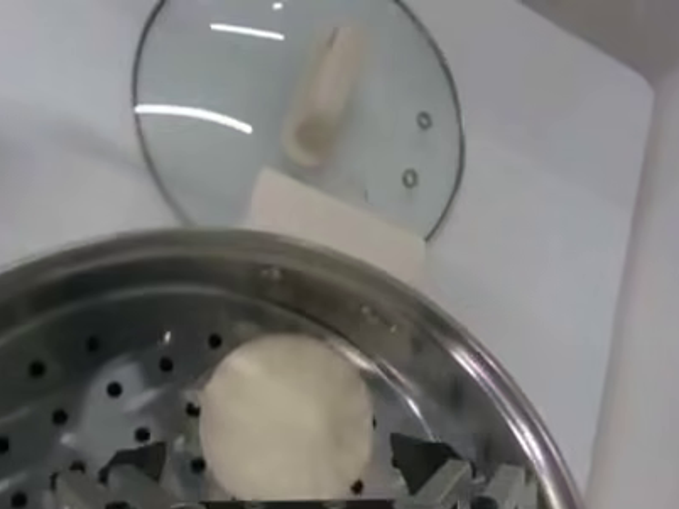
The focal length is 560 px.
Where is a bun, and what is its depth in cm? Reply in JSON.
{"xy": [282, 415], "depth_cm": 21.4}
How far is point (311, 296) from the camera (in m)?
0.238
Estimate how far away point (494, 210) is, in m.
0.472
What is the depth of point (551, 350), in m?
0.460
